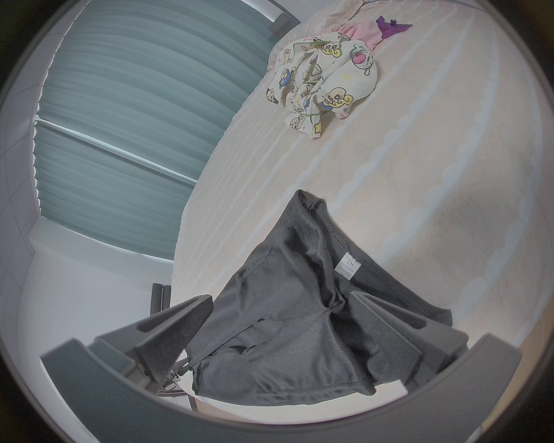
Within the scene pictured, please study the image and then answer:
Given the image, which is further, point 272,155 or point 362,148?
point 272,155

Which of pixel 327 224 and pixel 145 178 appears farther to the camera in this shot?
pixel 145 178

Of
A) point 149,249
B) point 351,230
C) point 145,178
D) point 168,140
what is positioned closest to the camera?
point 351,230

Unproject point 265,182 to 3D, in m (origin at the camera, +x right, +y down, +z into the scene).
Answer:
(-0.022, -0.077, 0.295)

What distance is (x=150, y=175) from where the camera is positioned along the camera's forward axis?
128.9cm

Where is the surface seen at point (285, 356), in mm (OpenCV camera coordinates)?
(10, 149, 131)

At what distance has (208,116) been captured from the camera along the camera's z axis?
1.14 metres

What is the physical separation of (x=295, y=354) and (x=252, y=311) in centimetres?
8.6

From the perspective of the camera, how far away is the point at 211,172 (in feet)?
2.61

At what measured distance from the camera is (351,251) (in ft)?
0.45

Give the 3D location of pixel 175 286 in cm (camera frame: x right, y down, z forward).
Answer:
(-60.4, 39.1, 74.8)

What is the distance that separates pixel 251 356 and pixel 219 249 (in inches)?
10.50

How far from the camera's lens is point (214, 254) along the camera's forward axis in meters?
0.39

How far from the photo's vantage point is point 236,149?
0.55m

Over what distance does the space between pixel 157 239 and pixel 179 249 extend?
1.46 meters

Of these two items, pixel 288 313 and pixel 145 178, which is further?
pixel 145 178

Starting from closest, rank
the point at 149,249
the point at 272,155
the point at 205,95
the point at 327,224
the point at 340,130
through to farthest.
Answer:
the point at 327,224 → the point at 340,130 → the point at 272,155 → the point at 205,95 → the point at 149,249

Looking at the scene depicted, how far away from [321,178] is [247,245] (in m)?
0.17

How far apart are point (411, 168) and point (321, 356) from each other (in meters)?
0.20

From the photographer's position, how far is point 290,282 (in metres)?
0.15

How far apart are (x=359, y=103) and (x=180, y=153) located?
163.7 centimetres

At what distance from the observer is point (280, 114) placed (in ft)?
1.16

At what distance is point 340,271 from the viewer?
5.46 inches
